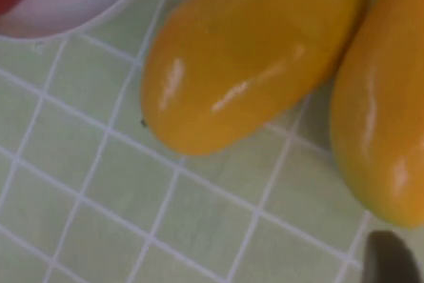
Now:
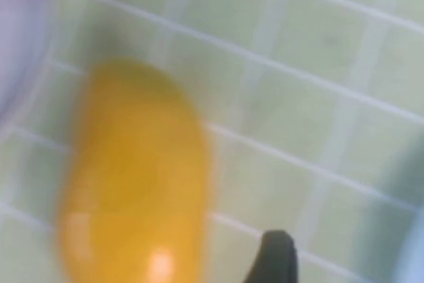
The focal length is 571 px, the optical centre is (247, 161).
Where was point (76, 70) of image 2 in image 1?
out of view
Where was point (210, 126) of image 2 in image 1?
out of view
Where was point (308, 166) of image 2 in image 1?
hidden
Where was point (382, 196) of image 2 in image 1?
out of view
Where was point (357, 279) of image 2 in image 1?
out of view
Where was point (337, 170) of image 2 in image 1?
out of view
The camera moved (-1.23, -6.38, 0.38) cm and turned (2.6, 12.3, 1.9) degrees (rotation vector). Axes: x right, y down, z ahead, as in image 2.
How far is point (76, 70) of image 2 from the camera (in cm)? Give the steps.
Same point in image 1: out of view, so can't triangulate
Depth by eye ≈ 28.3 cm
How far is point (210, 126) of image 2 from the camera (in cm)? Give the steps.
Same point in image 1: out of view, so can't triangulate
Depth by eye ≈ 27.5 cm
